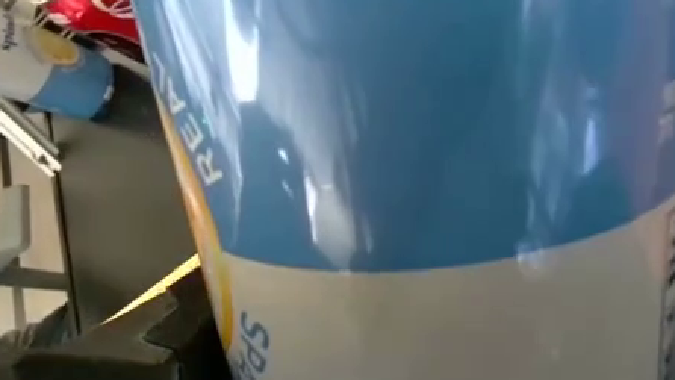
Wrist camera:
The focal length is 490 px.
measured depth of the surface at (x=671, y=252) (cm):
5.7
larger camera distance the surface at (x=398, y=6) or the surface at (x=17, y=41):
surface at (x=17, y=41)
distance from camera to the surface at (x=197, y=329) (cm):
6.9
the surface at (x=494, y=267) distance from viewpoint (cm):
5.3
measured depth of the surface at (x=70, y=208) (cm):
48.2
